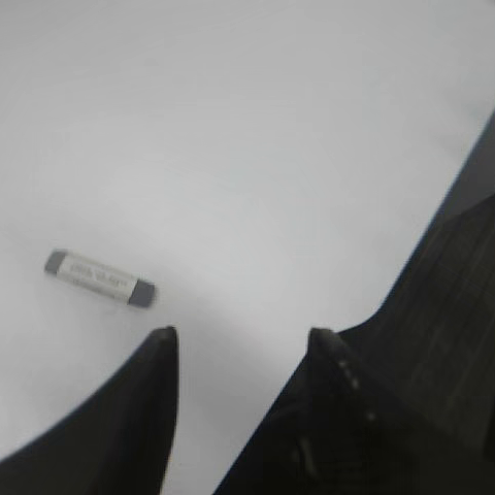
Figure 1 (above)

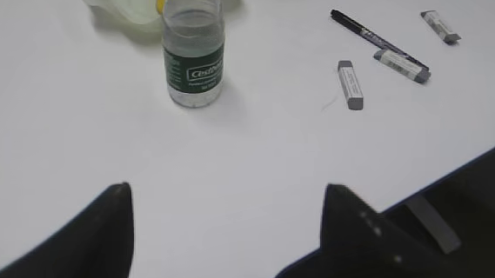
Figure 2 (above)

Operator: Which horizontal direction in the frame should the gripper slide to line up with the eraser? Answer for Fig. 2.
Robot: right
